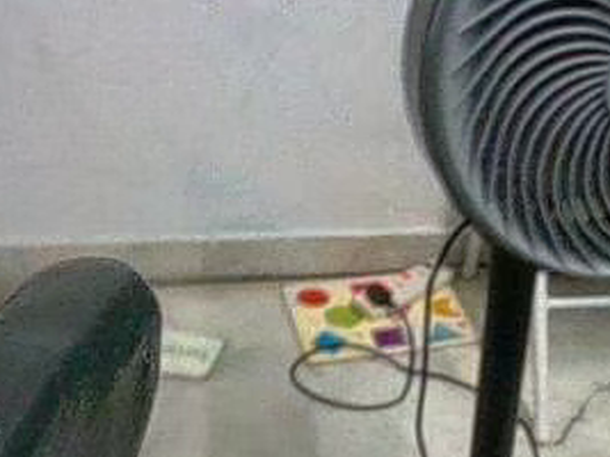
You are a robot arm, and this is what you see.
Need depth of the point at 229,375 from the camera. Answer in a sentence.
From the lens, the point at 229,375 is about 124.4 cm away.
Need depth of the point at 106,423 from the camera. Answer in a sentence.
From the lens, the point at 106,423 is about 8.2 cm away.
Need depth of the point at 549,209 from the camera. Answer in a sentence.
From the lens, the point at 549,209 is about 53.0 cm away.
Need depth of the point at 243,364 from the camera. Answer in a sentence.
From the lens, the point at 243,364 is about 126.7 cm away.
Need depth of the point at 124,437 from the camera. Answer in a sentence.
From the lens, the point at 124,437 is about 9.0 cm away.
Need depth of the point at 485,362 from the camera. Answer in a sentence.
From the lens, the point at 485,362 is about 72.2 cm away.
